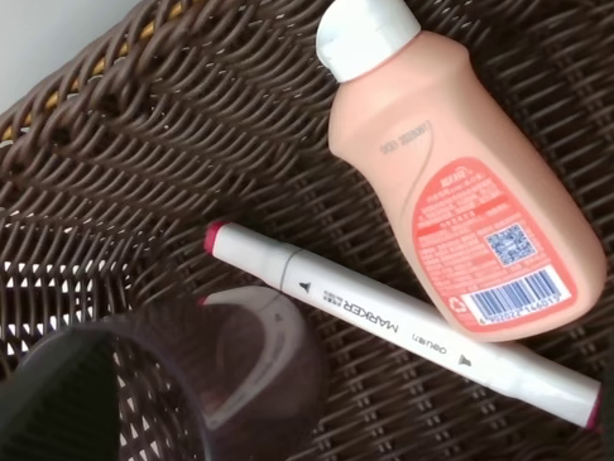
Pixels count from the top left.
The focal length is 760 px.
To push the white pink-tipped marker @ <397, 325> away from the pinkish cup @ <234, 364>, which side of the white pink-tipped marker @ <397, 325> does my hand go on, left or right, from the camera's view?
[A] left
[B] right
A
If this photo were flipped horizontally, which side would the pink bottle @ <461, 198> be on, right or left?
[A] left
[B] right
A
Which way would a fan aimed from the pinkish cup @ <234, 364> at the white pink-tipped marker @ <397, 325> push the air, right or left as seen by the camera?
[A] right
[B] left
A
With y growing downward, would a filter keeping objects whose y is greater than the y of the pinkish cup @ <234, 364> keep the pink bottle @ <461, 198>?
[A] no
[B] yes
A
